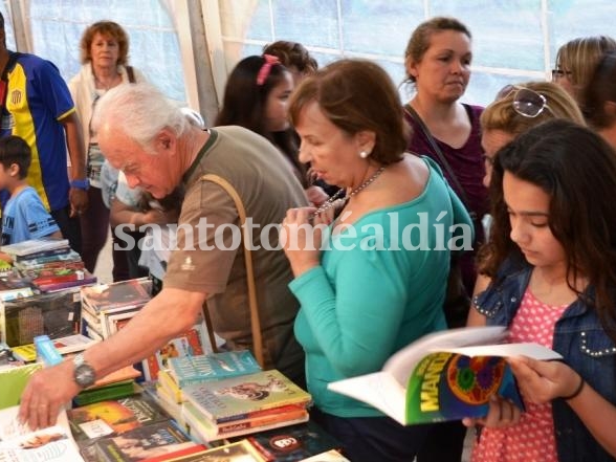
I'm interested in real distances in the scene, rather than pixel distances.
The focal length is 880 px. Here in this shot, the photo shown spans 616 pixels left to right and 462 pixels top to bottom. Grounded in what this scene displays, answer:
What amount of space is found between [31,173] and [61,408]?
2.89 metres

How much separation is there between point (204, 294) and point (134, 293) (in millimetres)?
706

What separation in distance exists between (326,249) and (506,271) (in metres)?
0.40

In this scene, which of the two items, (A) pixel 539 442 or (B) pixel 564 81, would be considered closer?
(A) pixel 539 442

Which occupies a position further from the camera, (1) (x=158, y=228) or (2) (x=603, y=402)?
(1) (x=158, y=228)

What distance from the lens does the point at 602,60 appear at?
279 centimetres

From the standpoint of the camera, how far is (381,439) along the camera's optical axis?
2.08 meters

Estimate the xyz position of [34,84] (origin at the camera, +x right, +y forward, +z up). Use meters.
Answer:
(-1.45, 4.61, 0.78)

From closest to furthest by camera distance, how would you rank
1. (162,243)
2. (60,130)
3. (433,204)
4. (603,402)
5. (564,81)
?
(603,402) < (433,204) < (564,81) < (162,243) < (60,130)

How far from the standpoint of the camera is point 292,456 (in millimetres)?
1836

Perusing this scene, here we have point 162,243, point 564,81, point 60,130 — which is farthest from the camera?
point 60,130

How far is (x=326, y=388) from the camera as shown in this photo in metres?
2.06

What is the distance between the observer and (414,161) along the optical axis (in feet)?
6.74

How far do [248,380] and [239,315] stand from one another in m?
0.26

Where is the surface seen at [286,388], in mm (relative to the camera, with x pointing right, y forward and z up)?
(-50, 2046, -367)

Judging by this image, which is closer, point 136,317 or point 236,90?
point 136,317

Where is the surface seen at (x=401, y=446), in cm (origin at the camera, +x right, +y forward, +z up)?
(23, 212, -52)

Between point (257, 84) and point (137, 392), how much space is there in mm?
1513

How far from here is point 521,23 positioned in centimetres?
422

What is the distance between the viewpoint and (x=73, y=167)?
4.90 meters

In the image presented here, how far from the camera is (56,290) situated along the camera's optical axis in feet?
9.54

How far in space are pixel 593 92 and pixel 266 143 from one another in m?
1.01

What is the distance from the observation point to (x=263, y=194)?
7.25 feet
